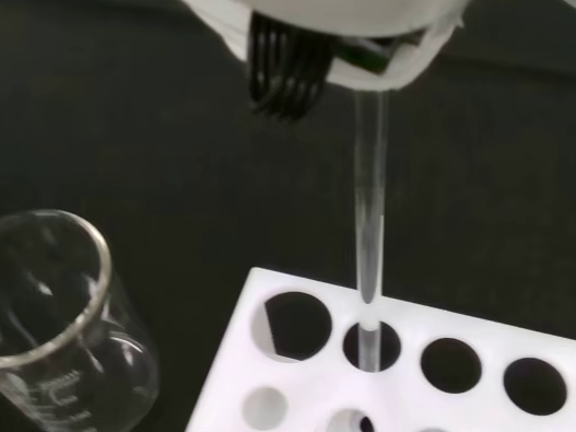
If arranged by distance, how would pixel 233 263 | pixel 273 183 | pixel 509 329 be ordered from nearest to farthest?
pixel 509 329
pixel 233 263
pixel 273 183

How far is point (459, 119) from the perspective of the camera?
415 mm

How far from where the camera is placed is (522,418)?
0.214 metres

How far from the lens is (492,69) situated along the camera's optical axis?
17.28 inches

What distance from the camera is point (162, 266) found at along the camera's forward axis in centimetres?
37.2

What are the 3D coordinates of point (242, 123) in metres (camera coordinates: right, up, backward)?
(-0.030, 0.060, -0.433)

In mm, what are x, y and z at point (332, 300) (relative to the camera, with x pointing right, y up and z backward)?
(16, -31, -246)

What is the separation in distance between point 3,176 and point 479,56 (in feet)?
1.043

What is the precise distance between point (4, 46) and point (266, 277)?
353mm

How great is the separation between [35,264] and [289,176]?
163 mm

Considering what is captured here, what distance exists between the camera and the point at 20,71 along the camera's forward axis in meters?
0.484

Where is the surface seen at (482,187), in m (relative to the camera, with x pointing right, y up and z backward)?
(0.112, 0.016, -0.382)

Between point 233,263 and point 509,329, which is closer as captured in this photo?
point 509,329

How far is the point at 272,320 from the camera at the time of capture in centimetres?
34.7

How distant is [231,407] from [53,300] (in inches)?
4.41

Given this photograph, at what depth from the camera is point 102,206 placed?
15.84 inches

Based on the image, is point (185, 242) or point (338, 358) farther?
point (185, 242)

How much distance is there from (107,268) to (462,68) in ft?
0.942

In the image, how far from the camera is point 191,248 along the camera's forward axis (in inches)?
14.83

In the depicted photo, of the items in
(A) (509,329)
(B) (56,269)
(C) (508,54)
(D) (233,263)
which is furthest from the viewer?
(C) (508,54)

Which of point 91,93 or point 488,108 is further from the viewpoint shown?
point 91,93

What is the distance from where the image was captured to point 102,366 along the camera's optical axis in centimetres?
27.0

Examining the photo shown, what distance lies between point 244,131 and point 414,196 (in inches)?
4.67
